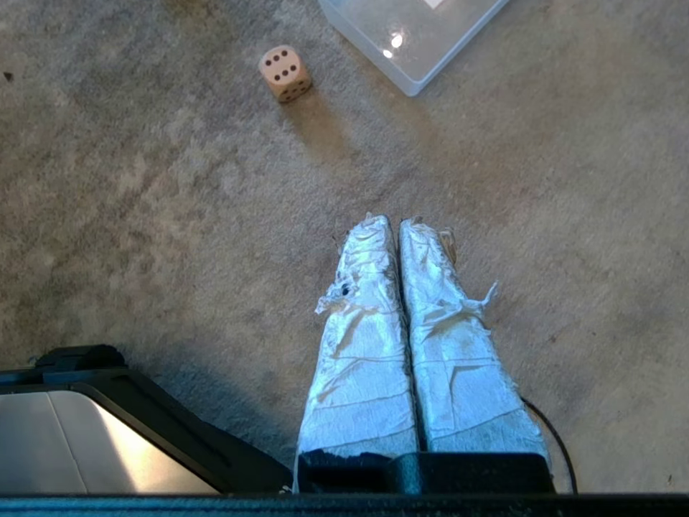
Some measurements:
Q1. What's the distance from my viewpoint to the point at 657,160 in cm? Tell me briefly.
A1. Looks like 57.8 centimetres.

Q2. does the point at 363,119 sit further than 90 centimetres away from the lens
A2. no

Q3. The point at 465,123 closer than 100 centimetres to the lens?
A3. yes

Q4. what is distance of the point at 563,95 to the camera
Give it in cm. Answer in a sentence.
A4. That's 58.4 centimetres.

